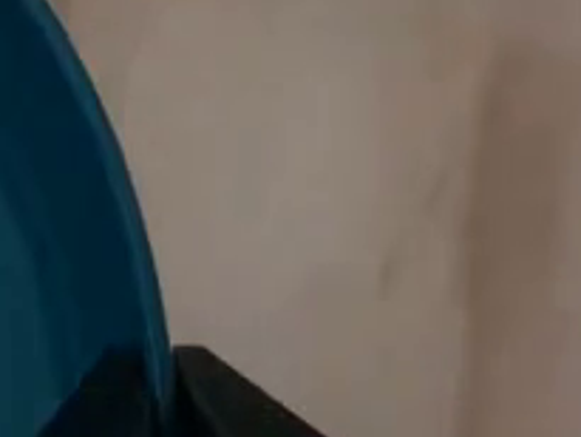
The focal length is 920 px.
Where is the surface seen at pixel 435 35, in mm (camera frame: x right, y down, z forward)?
(37, -49, 262)

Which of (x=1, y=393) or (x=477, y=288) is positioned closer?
(x=1, y=393)

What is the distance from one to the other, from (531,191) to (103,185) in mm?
162

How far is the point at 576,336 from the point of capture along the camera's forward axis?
9.54 inches

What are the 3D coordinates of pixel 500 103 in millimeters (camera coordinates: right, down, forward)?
(53, -30, 260)

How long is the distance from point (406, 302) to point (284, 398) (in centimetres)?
3.9

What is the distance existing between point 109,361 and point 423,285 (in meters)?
0.15

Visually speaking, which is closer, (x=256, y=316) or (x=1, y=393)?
(x=1, y=393)

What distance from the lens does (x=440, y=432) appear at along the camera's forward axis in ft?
0.74

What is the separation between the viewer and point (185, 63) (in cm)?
23.9

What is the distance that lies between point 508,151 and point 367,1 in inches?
2.15

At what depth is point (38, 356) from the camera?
119 mm

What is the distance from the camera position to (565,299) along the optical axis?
0.24 metres

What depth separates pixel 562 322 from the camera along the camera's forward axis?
0.796 feet

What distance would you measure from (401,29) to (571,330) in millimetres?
88

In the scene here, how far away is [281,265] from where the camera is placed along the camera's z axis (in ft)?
0.75

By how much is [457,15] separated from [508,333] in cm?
8.8

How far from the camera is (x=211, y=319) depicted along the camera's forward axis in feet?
0.71

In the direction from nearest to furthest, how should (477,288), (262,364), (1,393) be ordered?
(1,393), (262,364), (477,288)

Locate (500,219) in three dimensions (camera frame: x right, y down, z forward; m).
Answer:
(0.051, 0.001, 0.248)

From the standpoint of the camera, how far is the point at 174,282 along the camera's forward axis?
0.22m

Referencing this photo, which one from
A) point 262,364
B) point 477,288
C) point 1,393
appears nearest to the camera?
point 1,393
